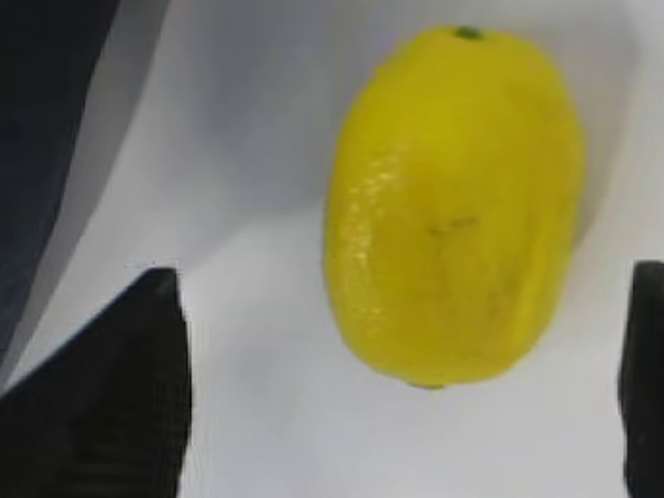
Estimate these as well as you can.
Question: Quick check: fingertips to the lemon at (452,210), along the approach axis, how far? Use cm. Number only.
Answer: 4.9

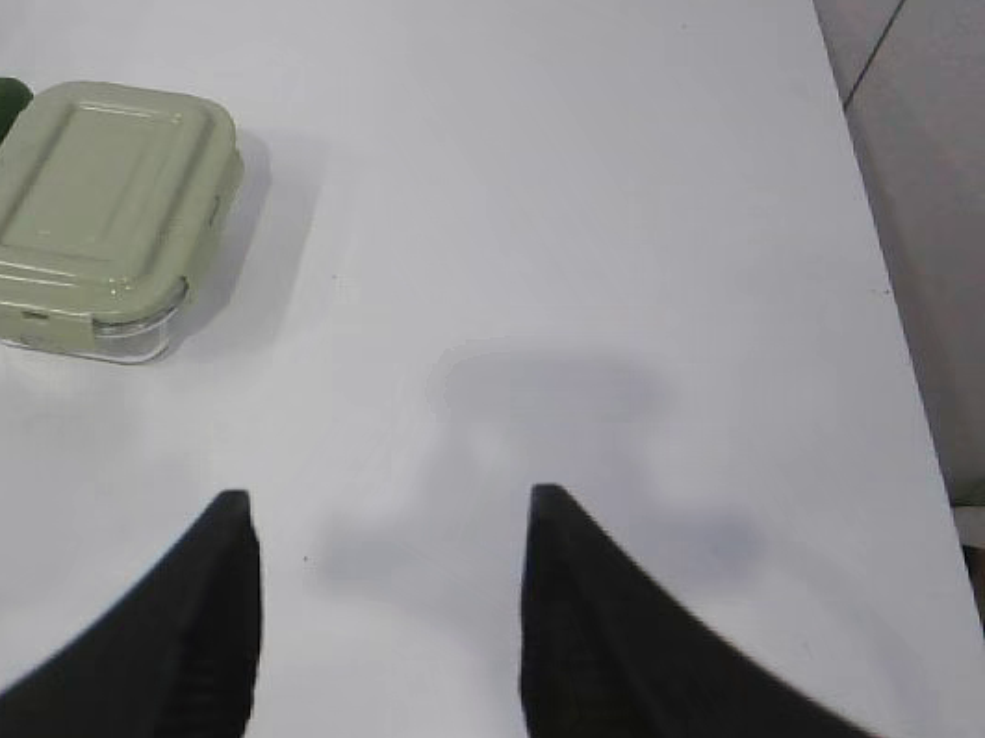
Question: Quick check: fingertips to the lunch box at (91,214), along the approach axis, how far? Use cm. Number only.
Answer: 28.2

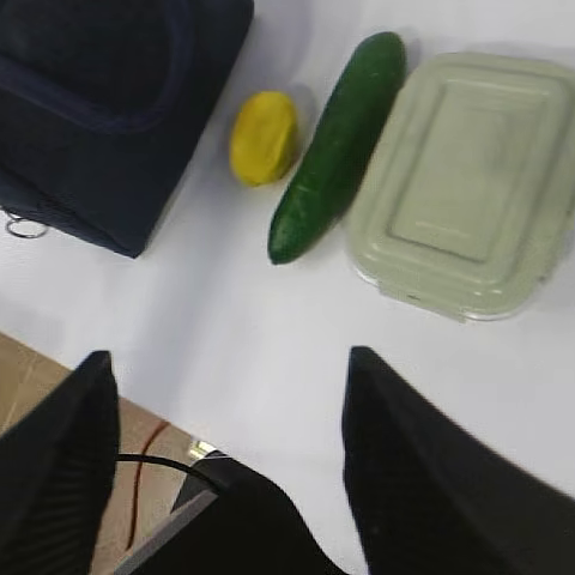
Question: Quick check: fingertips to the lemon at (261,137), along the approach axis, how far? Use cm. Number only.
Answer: 29.9

